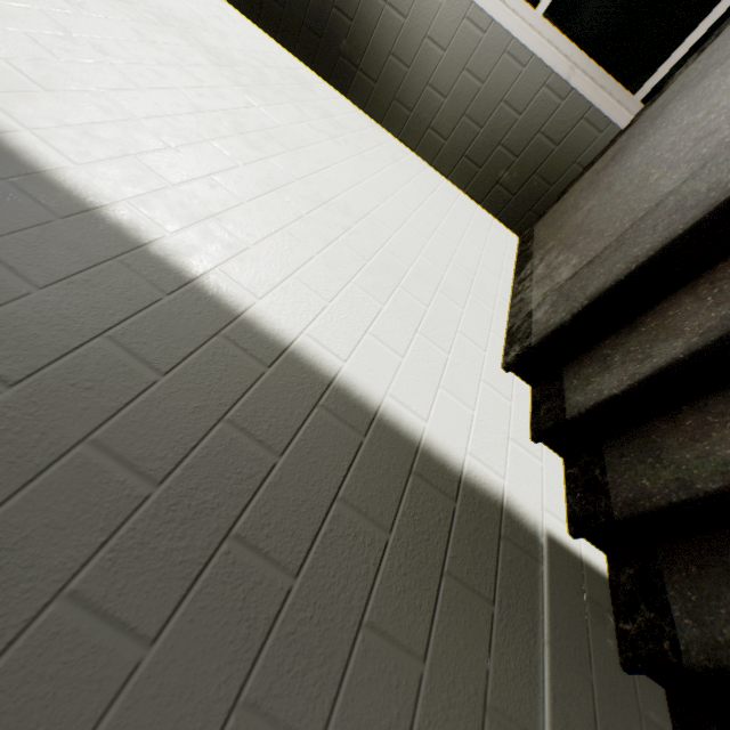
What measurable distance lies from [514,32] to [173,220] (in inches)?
98.9

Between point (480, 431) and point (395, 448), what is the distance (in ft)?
1.34

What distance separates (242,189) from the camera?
1451 mm

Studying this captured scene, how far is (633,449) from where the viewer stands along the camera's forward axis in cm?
121

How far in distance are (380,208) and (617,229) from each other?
44.0 inches

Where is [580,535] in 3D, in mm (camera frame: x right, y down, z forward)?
(710, 563, 1205)

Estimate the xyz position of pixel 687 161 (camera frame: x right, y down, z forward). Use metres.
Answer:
(1.21, -0.76, 1.37)

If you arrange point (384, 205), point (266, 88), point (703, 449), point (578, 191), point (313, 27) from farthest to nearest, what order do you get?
point (313, 27) > point (578, 191) > point (266, 88) > point (384, 205) > point (703, 449)

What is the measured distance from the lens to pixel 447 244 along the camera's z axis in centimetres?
217

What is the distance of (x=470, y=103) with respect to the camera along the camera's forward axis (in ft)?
8.50

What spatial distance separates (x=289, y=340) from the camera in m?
1.12

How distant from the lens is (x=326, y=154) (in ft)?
6.74

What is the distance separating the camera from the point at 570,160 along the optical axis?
2.58m

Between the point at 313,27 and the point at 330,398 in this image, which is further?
the point at 313,27

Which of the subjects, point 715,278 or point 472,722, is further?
point 715,278

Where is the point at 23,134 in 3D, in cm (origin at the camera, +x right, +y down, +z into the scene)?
(-100, -68, 107)

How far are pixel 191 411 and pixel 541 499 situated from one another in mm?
1156

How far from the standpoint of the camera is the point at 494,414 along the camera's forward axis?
4.65 feet

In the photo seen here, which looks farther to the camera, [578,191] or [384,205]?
[578,191]

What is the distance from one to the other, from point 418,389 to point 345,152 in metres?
1.68

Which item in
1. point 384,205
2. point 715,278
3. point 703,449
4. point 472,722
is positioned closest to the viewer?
point 472,722

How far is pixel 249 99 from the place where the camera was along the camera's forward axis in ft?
6.45

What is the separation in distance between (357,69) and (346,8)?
0.34 metres
